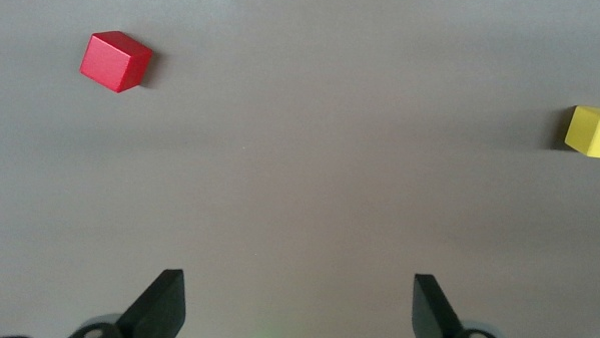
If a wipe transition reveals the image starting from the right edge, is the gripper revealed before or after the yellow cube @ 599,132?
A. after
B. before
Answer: A
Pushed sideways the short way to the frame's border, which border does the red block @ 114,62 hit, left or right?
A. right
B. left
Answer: B
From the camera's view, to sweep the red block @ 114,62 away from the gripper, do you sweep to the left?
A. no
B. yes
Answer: B
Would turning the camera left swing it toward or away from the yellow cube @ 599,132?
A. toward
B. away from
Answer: B
